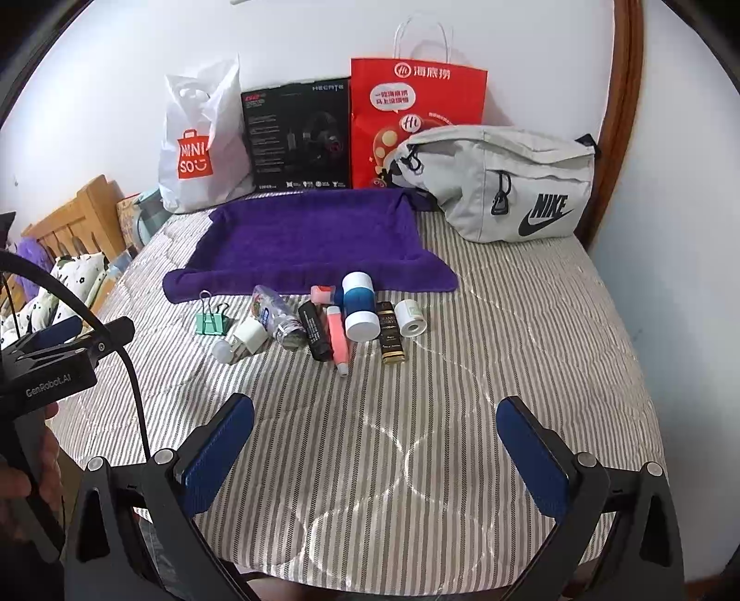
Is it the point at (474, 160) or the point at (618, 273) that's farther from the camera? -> the point at (618, 273)
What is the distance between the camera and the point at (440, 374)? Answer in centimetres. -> 28.0 cm
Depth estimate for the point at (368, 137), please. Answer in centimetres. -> 42.8 cm
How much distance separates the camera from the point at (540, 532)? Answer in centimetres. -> 16.7 cm
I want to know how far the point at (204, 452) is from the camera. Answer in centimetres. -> 6.7 cm
